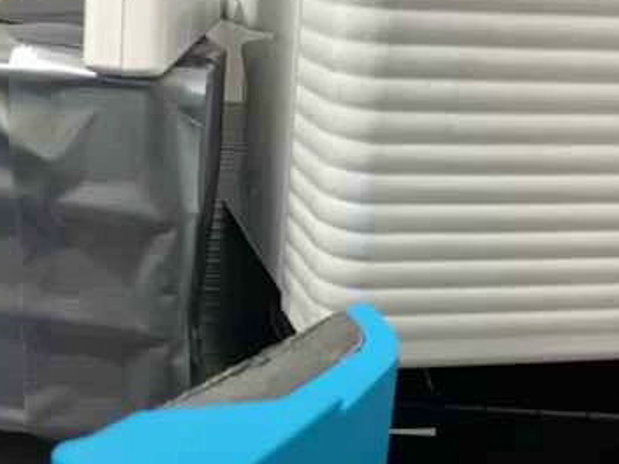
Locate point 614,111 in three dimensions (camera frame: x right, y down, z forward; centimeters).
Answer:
(7.2, -2.9, 19.0)

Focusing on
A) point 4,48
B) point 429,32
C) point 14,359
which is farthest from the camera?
point 14,359

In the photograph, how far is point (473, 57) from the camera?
180 mm

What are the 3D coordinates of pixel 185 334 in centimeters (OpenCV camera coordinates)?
(-3.6, 3.0, 22.1)

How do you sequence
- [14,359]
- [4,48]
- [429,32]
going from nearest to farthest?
[429,32] → [4,48] → [14,359]

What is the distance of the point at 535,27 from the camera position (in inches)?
7.06

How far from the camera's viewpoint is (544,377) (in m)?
0.28

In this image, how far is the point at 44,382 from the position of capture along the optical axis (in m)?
0.22

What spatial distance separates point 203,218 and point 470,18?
0.09 meters

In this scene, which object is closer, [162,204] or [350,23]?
[350,23]

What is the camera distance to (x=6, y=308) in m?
0.21

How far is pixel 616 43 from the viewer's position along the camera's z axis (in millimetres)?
184

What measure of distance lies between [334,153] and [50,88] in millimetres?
74

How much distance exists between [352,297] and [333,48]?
2.45 inches

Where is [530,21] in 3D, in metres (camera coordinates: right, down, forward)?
(0.050, -0.048, 0.179)

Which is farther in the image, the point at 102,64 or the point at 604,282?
the point at 604,282

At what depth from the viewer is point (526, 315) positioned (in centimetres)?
20.4

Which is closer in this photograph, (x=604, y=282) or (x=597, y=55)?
(x=597, y=55)

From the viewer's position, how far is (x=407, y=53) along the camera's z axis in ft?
0.58

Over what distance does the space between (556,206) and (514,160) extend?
17 mm

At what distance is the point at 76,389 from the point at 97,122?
8.2 centimetres

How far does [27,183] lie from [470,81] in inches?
4.58

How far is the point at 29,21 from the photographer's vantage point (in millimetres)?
233
